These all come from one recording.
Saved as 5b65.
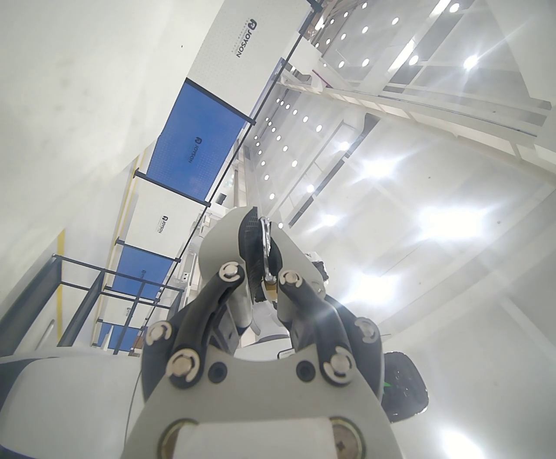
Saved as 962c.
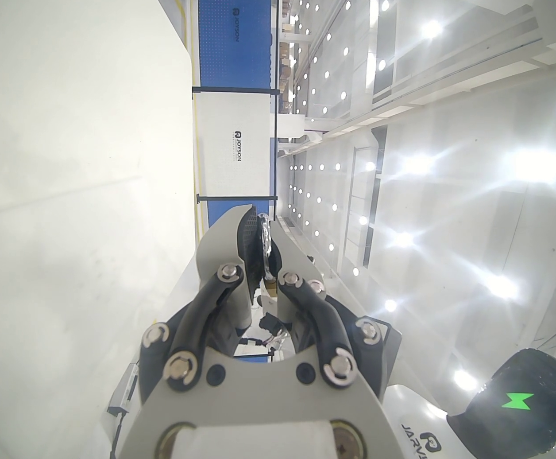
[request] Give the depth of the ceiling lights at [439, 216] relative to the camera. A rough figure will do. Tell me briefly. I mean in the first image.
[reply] I'd say 4.3 m.
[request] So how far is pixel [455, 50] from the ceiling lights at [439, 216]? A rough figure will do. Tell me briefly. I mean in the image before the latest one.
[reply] Around 4.1 m.
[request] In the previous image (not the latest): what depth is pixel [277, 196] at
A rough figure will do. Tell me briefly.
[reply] About 8.7 m.
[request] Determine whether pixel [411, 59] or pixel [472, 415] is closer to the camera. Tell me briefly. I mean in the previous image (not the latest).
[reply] The closer one is pixel [472, 415].
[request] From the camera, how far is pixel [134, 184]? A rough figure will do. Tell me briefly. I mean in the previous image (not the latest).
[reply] Estimated at 3.2 m.
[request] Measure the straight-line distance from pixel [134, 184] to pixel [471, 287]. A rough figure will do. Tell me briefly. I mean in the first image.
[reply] It's about 6.0 m.
